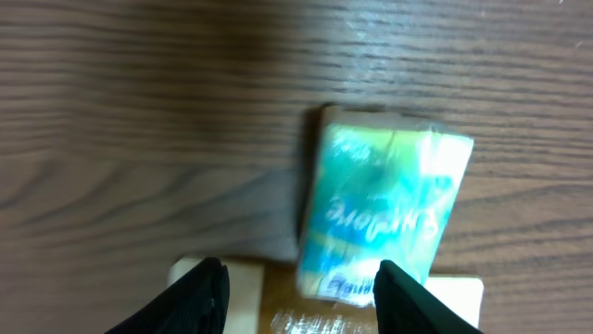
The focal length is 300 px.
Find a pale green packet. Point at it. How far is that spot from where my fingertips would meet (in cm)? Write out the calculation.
Where the fingertips would meet: pixel (294, 274), depth ≈ 9.5 cm
Pale green packet: pixel (392, 157), depth ≈ 10.5 cm
Forward = object depth - fingertip depth = 10.5 - 9.5 = 1.0 cm
Right of the fingertips ≈ 3.4 cm
Down from the fingertips ≈ -3.7 cm
Distance = √(forward² + right² + down²) = √(1.0² + 3.4² + (-3.7)²) = 5.1 cm
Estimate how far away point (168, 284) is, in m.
0.150
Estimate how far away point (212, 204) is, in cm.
13.4
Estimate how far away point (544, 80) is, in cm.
11.5
